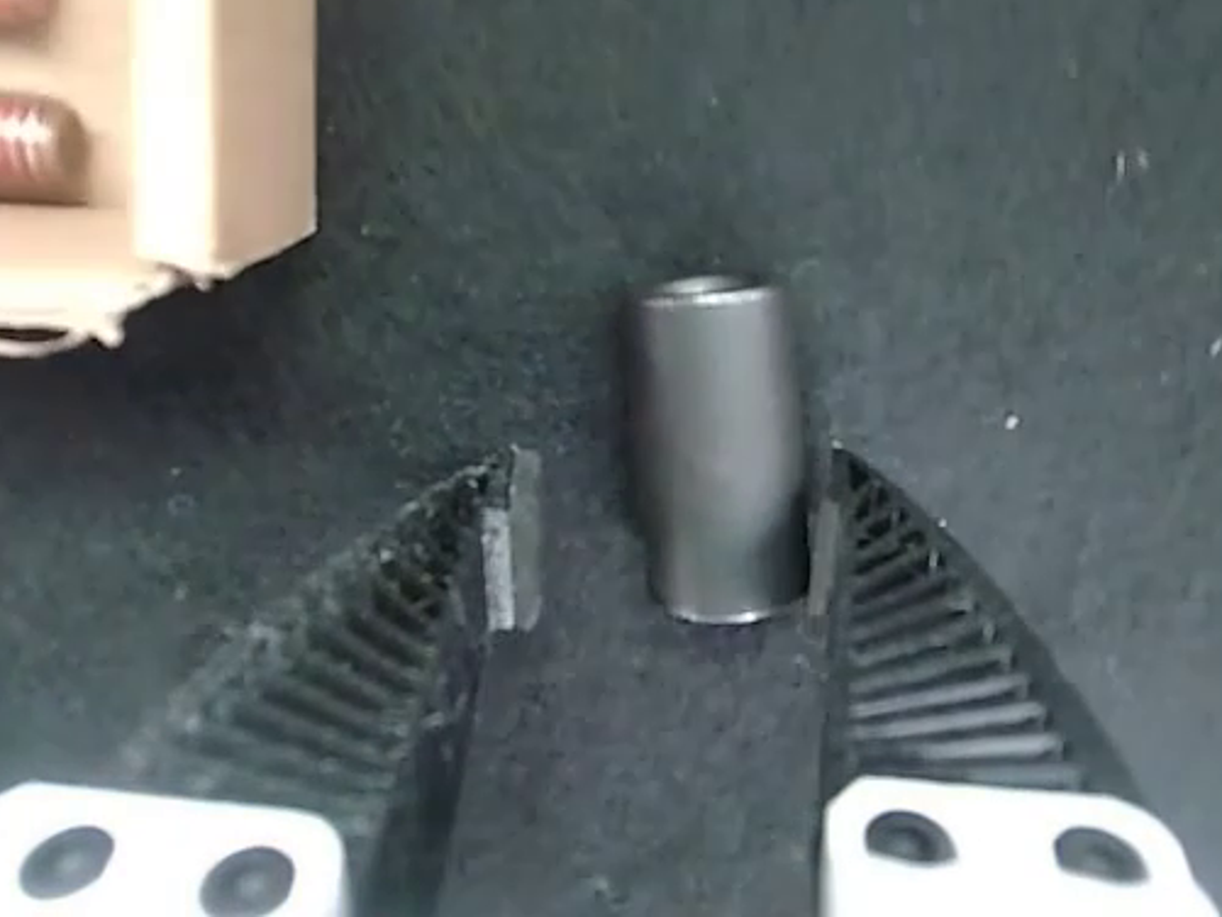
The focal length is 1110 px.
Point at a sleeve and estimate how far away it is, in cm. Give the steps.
Pixel: (718, 432)
Endpoints: (712, 274), (725, 625)
Apparent size = √((725 − 712)² + (625 − 274)²) = 351 px
True size ≈ 4.2 cm
Distance = focal length × true size ÷ apparent size = 1110 × 4.2 ÷ 351 = 13.3 cm
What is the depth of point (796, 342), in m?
0.143
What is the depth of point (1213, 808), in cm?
14.8
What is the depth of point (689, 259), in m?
0.141
